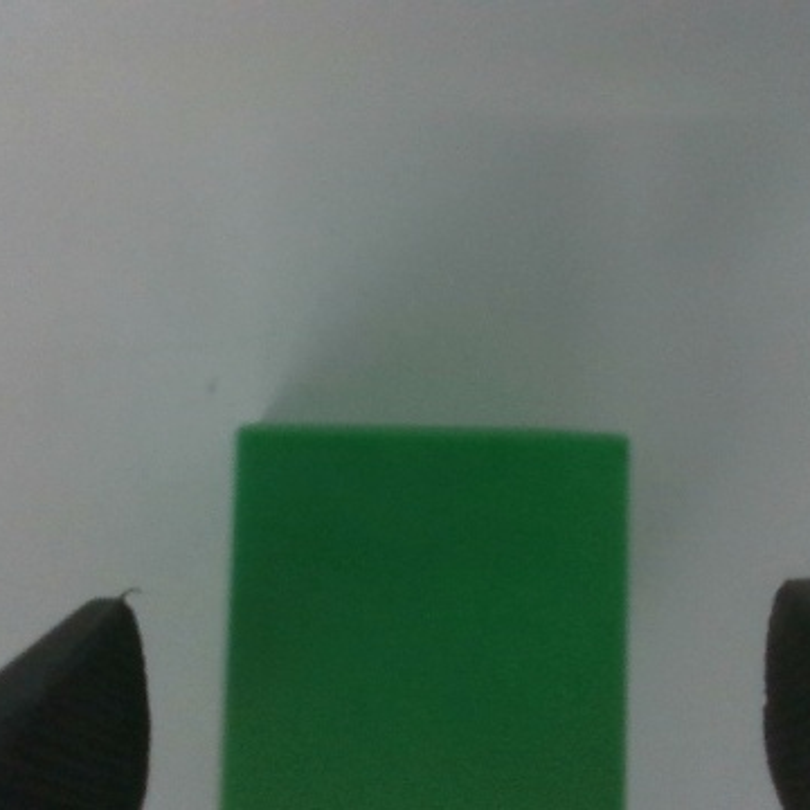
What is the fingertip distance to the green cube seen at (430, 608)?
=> Approx. 12 mm.
